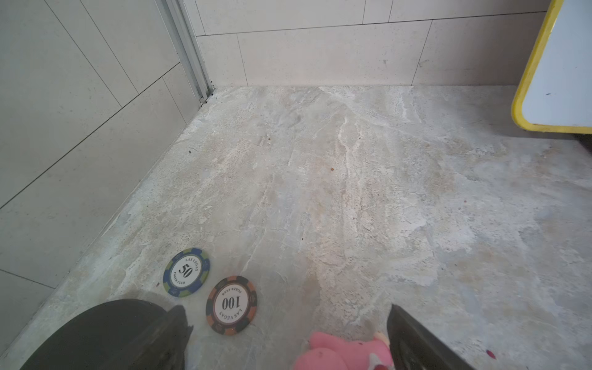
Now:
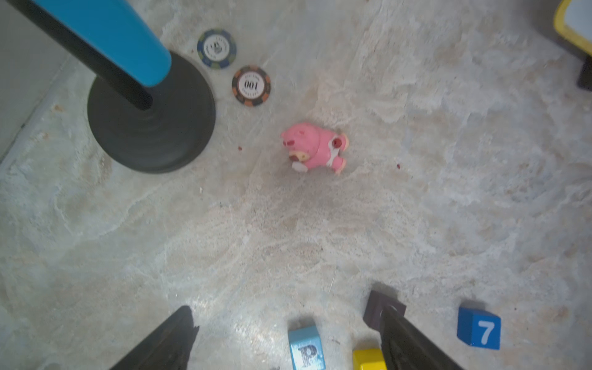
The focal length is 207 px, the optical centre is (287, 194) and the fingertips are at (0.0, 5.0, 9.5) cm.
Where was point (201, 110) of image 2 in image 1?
out of view
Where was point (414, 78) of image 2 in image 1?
[422, 218]
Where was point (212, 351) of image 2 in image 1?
out of view
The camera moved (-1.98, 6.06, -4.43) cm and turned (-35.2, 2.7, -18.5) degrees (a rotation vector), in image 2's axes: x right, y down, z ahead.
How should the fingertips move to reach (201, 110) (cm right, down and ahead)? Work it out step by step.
In image 1: out of view, so can't triangulate
Depth by eye ~ 19.7 cm
Right of the camera ~ -8.2 cm
Down from the camera ~ -7.4 cm
From the fingertips = (right, down, depth) - fingertips = (-8.2, -7.4, 19.7) - (0.0, 5.0, 9.5) = (-8.2, -12.4, 10.2) cm
Between the fingers? no
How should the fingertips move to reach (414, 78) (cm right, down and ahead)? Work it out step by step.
In image 1: (422, 218)
Lens distortion: small, but non-square pixels can throw off triangulation
Depth by eye ~ 22.4 cm
Right of the camera ~ 13.8 cm
Down from the camera ~ -11.7 cm
From the fingertips = (right, down, depth) - fingertips = (13.8, -11.7, 22.4) - (0.0, 5.0, 9.5) = (13.8, -16.7, 12.9) cm
Between the fingers? no
